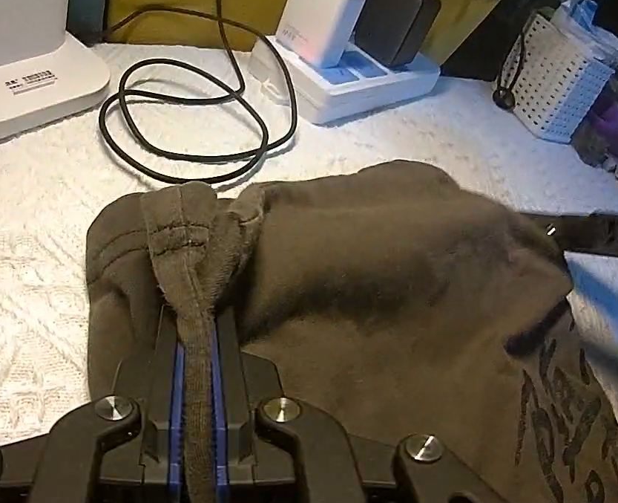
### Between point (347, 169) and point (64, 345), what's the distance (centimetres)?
I get 18.8 centimetres.

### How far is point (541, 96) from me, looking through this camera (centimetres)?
Its depth is about 44.1 centimetres.

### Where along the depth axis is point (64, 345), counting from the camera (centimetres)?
Its depth is about 13.3 centimetres.

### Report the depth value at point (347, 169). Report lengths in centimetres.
The camera is 26.8 centimetres from point (347, 169).

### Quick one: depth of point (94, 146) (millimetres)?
Roughly 193 millimetres from the viewpoint.

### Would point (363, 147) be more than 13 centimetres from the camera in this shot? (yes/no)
Yes.

